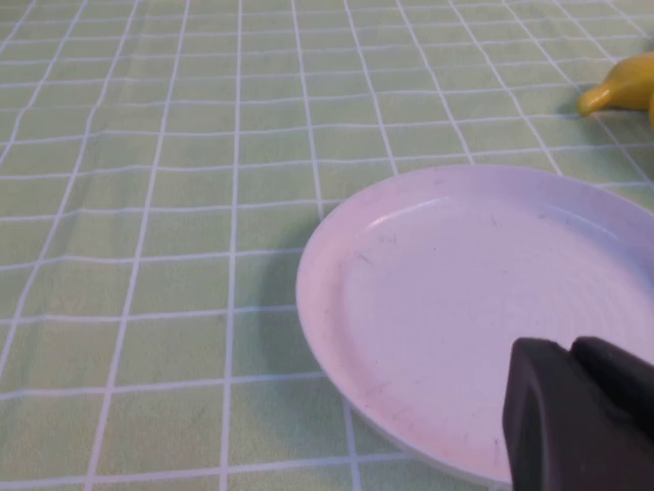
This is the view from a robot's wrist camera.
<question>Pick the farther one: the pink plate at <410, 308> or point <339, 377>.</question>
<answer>pink plate at <410, 308></answer>
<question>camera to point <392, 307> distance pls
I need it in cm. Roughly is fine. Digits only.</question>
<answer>28</answer>
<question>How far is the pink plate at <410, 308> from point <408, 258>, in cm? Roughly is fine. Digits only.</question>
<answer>3</answer>
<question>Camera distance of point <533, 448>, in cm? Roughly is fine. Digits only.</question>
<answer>8</answer>
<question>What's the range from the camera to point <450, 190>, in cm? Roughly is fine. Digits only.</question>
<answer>34</answer>
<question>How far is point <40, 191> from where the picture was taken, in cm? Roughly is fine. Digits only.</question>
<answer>36</answer>
